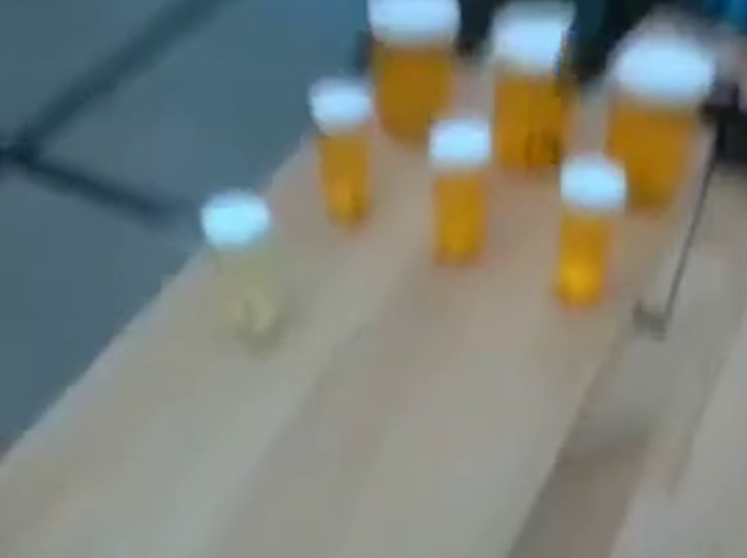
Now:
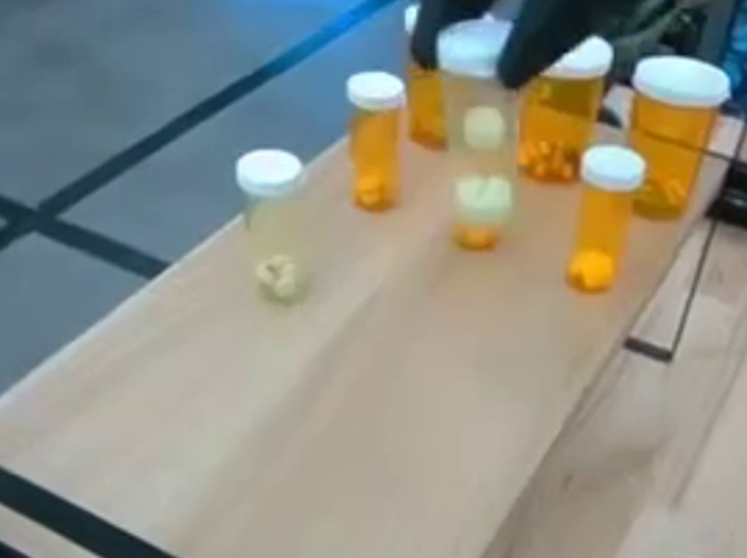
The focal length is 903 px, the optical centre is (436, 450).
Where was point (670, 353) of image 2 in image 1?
[665, 320]
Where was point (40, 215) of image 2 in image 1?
[12, 154]
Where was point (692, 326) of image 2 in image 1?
[686, 287]
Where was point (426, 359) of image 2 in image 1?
[410, 400]
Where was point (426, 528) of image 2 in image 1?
out of view
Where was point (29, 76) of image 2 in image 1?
out of view
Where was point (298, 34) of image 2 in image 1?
out of view
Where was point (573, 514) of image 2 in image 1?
[570, 506]
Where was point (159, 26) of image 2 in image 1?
out of view
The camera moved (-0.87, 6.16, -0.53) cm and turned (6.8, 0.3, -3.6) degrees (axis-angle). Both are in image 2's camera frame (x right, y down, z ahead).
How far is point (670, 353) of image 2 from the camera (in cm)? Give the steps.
Match in image 1: (665, 320)
Lens distortion: small
With the camera's turn undone = (665, 320) rotated by (-6.8, -0.3, 3.6) degrees = (662, 442)
Disparity in y = 442 - 353 = 89 px
Pixels from centre = 442 - 450 = -8 px
Depth = (focal length * move down - pixels from centre * move ahead) / disparity = (903 * 6.16 - (-8) * (-0.53)) / 89 = (5562.48 - 4.24) / 89 = 5558.24 / 89 = 62.5 cm
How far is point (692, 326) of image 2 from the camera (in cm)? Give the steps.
Match in image 1: (686, 287)
Lens distortion: small
With the camera's turn undone = (686, 287) rotated by (-6.8, -0.3, 3.6) degrees = (684, 411)
Disparity in y = 411 - 326 = 85 px
Pixels from centre = 411 - 450 = -39 px
Depth = (focal length * move down - pixels from centre * move ahead) / disparity = (903 * 6.16 - (-39) * (-0.53)) / 85 = (5562.48 - 20.67) / 85 = 5541.81 / 85 = 65.2 cm
